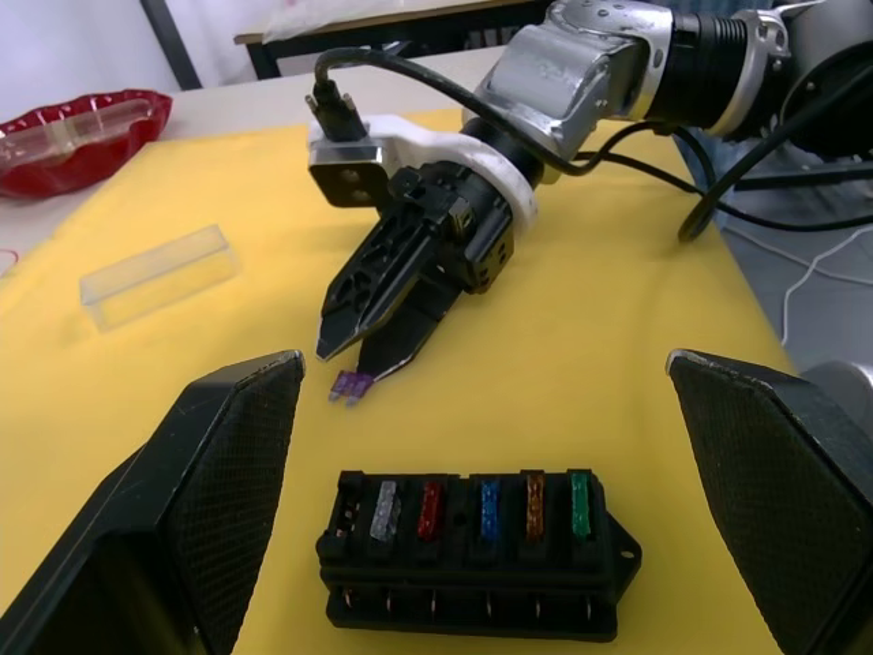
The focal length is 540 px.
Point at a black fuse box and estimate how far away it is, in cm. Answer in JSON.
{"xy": [523, 553], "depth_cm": 15.9}
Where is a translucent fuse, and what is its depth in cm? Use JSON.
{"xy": [383, 528], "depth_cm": 17.2}
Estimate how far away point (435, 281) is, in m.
0.28
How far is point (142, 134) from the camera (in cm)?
59.8
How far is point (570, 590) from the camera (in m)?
0.16
